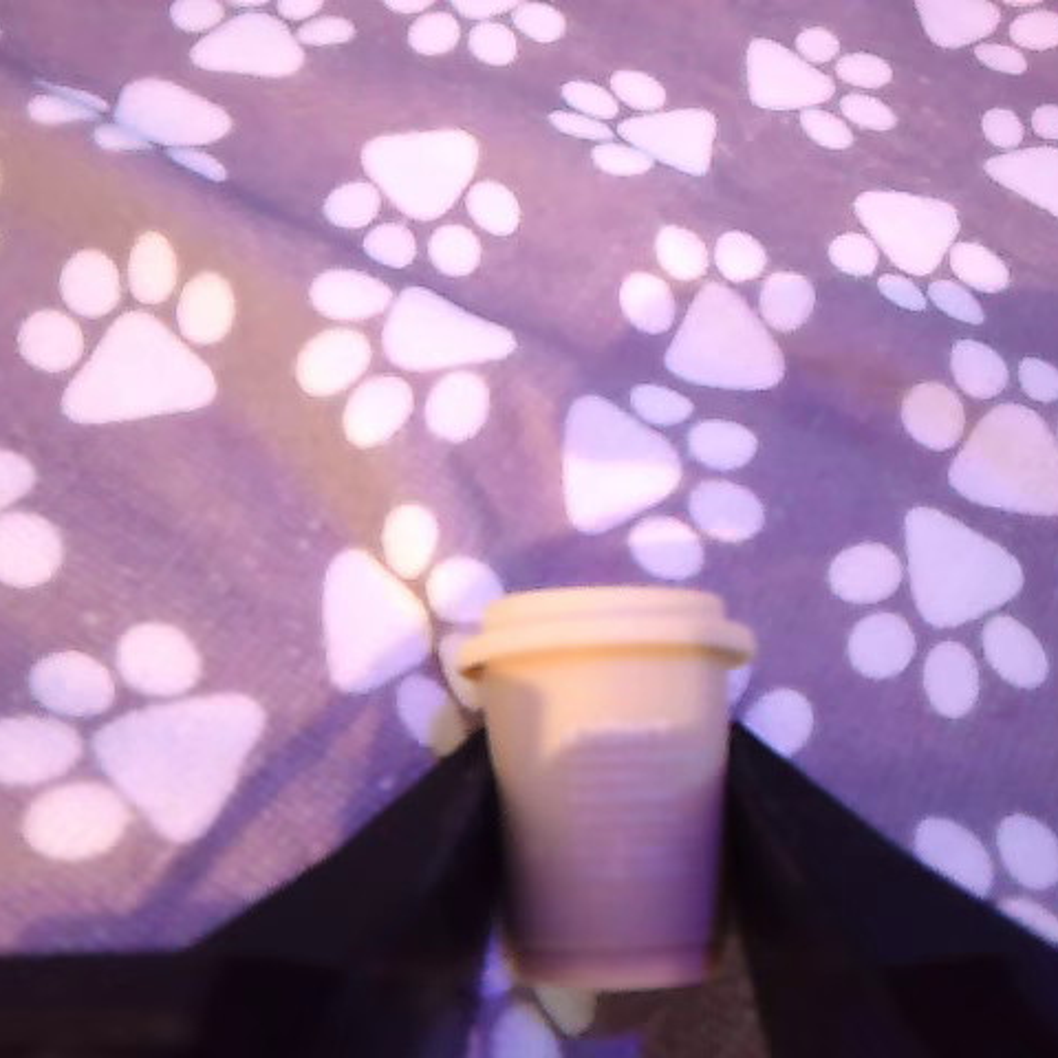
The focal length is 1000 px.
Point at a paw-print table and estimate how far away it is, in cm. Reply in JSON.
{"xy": [186, 243], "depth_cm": 16.4}
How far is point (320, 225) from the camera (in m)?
0.170
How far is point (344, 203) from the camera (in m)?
0.173
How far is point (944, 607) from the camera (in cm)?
15.2
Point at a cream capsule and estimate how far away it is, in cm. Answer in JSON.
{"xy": [605, 772], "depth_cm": 10.5}
